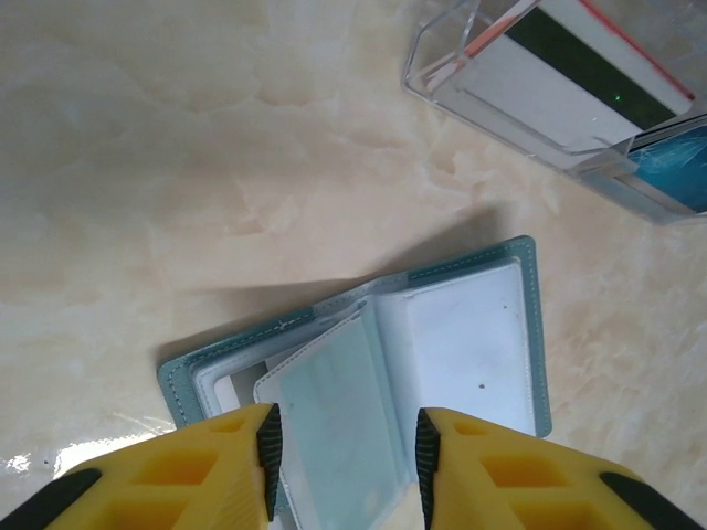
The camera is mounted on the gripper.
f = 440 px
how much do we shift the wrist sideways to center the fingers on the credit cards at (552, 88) Right: 7.5 centimetres
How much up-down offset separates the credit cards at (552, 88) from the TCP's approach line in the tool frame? Up: 6.2 centimetres
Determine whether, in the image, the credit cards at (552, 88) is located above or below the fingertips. Above
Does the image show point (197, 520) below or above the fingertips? Below
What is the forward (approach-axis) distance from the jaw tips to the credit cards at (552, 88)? 10.3 centimetres
